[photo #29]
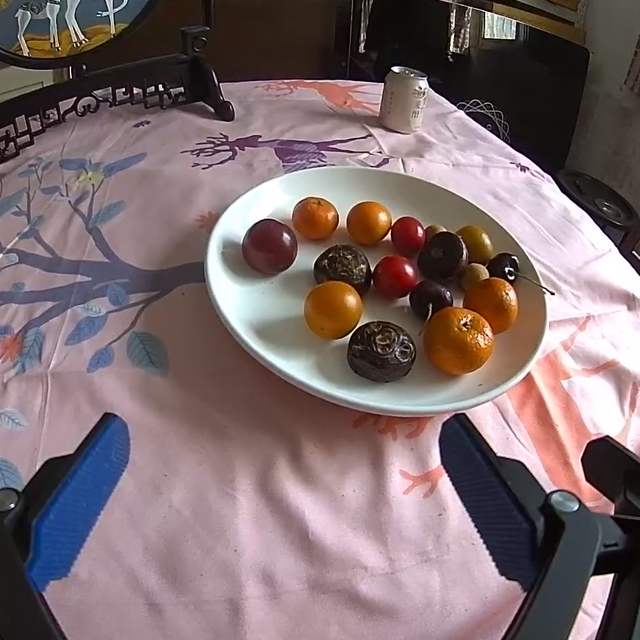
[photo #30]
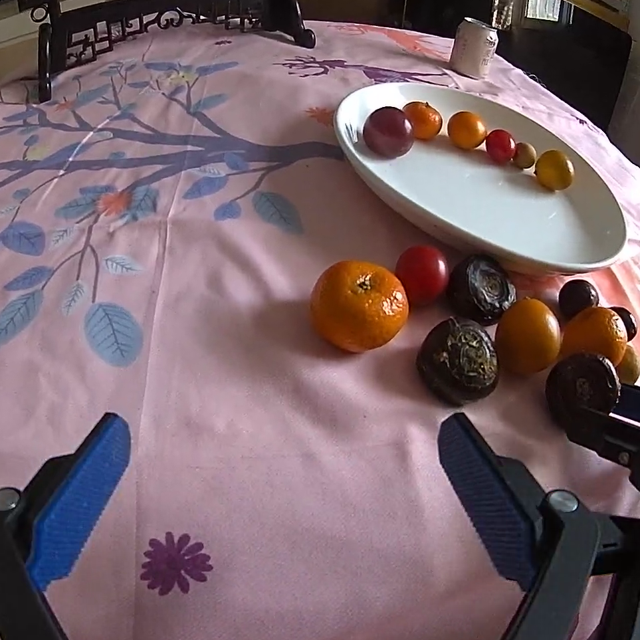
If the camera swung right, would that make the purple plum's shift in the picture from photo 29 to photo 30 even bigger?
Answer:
no
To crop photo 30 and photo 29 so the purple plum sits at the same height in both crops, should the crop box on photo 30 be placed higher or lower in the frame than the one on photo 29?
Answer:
higher
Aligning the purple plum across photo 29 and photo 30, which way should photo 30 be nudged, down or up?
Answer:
down
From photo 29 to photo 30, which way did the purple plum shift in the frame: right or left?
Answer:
right
